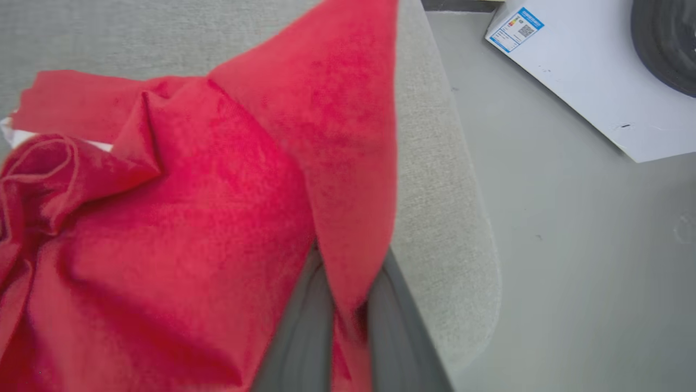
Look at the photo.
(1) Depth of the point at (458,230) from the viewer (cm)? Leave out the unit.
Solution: 19.1
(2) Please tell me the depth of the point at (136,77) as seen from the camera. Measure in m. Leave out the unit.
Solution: 0.147
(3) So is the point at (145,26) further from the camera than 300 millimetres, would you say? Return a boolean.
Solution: false
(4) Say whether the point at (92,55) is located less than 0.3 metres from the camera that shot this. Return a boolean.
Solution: true
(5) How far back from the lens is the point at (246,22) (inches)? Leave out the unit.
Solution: 6.7
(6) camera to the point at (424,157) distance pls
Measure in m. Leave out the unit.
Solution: 0.194
